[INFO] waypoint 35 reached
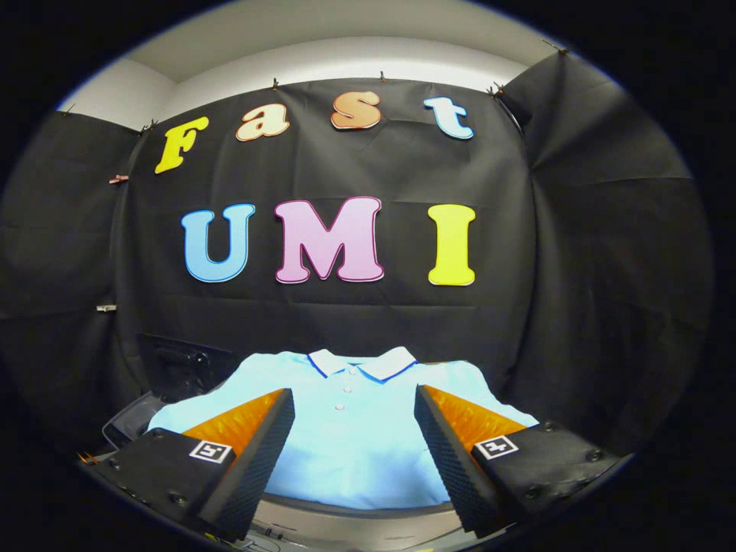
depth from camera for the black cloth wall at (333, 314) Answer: 78.1 cm
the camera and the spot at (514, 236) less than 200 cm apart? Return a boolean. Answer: true
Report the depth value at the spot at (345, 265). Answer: 77.4 cm
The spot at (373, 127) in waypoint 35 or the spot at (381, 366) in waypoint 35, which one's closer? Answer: the spot at (381, 366) in waypoint 35
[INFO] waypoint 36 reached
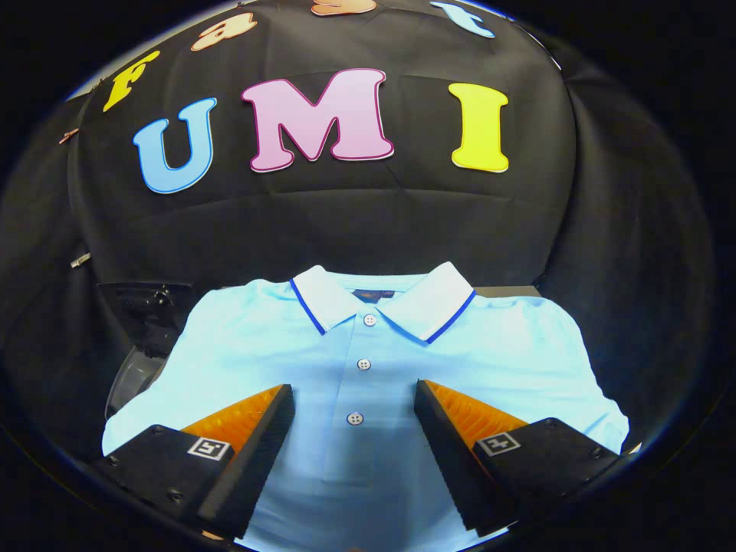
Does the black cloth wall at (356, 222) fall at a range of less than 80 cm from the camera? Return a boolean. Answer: true
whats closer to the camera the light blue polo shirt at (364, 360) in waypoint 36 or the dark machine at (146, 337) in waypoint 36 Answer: the light blue polo shirt
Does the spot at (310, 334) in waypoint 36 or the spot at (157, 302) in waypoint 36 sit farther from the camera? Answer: the spot at (157, 302) in waypoint 36
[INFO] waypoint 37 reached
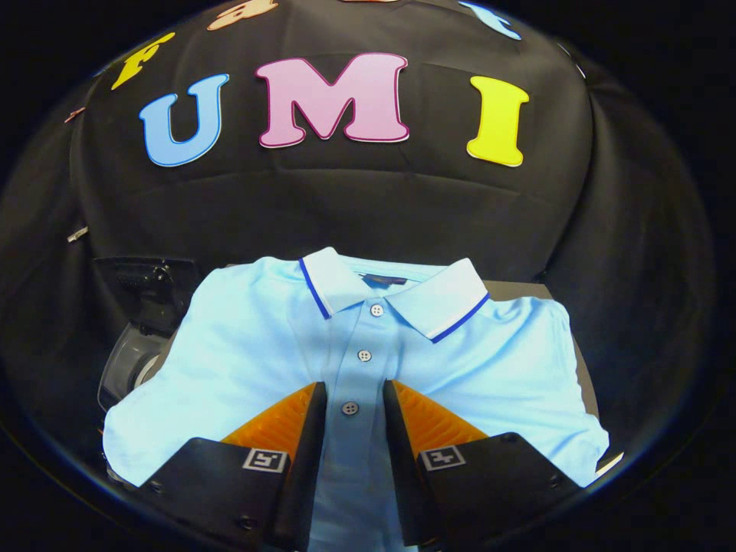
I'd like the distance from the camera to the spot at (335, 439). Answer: 10.7 cm
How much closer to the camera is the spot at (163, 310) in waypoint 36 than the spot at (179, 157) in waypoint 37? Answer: 13.4 cm
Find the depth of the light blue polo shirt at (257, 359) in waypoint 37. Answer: 15.6 cm
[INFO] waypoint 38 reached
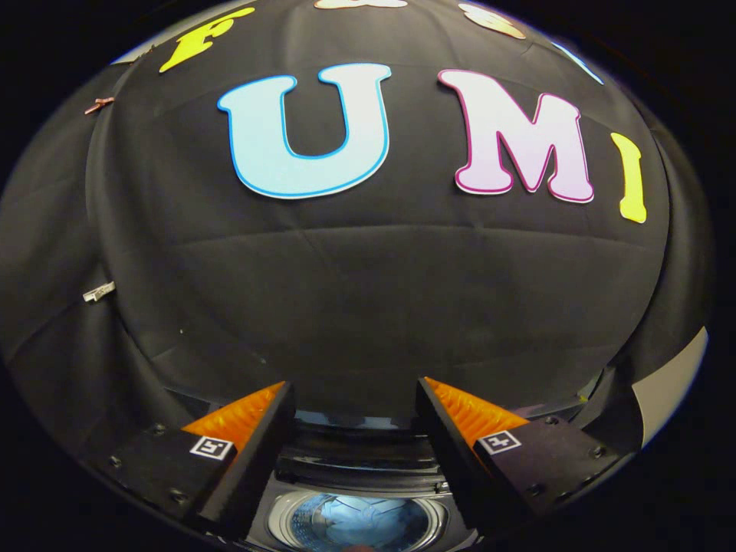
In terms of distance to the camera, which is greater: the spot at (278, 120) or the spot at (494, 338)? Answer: the spot at (494, 338)
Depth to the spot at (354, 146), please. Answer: 35.8 cm
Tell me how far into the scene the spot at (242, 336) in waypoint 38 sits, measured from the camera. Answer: 51.8 cm
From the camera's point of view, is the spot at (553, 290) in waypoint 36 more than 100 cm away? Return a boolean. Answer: false
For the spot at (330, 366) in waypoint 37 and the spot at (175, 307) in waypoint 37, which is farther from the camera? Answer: the spot at (175, 307) in waypoint 37
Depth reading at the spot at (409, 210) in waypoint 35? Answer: 76.1 cm
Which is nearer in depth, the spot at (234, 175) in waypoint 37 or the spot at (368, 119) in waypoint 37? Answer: the spot at (368, 119) in waypoint 37
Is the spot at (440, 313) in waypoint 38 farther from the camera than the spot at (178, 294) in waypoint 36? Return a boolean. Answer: true
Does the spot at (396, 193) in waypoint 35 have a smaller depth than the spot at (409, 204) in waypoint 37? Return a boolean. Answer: false
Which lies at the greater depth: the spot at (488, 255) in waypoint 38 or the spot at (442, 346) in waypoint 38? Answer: the spot at (442, 346) in waypoint 38
